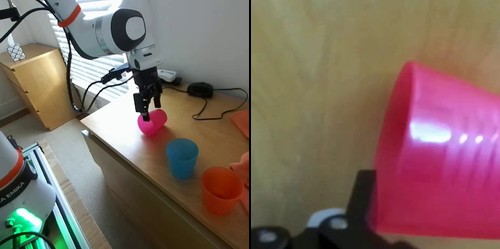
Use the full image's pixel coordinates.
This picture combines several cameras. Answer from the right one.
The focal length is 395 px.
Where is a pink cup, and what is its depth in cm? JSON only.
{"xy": [481, 165], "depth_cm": 15.3}
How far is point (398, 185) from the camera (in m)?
0.152
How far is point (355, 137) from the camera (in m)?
0.225
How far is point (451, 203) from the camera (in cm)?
15.6
